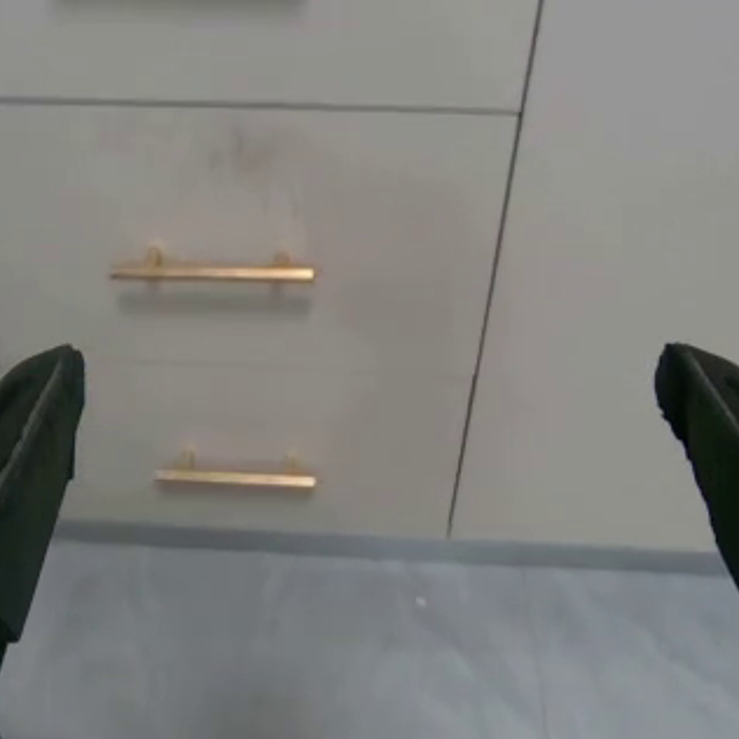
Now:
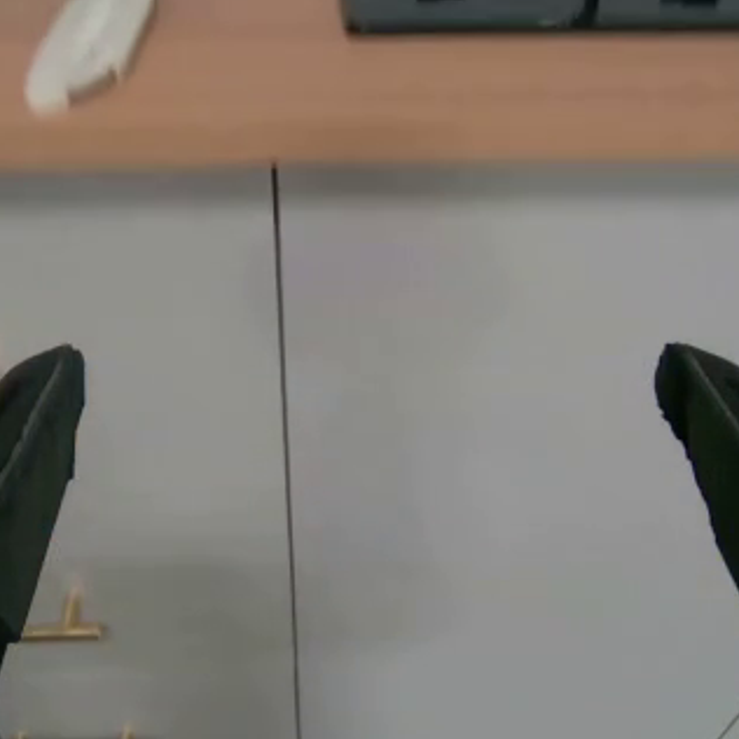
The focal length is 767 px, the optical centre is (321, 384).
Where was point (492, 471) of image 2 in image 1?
[726, 119]
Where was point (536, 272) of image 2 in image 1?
out of view
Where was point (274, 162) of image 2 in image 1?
out of view
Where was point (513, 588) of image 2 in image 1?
[706, 304]
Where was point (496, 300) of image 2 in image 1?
out of view
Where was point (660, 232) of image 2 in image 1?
out of view
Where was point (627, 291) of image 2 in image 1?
out of view
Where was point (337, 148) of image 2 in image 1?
out of view
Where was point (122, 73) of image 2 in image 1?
out of view
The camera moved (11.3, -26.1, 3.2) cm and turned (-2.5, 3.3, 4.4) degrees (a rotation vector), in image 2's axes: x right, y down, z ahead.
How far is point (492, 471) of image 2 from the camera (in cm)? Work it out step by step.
In image 1: (726, 119)
Lens distortion: small
Without the rotation = (726, 119) rotated by (2.5, -3.3, -4.4) degrees = (655, 60)
Parallax in y = 60 - 471 = -411 px
Pixels from centre = 60 - 384 = -324 px
Depth = (focal length · move down - pixels from centre · move ahead) / parallax = (767 · (-26.1) - (-324) · 3.2) / (-411) = (-20018.7 - (-1036.8)) / (-411) = -18981.9 / (-411) = 46.2 cm
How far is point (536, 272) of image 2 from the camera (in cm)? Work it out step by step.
In image 1: out of view, so can't triangulate
Depth by eye ≈ 34.5 cm
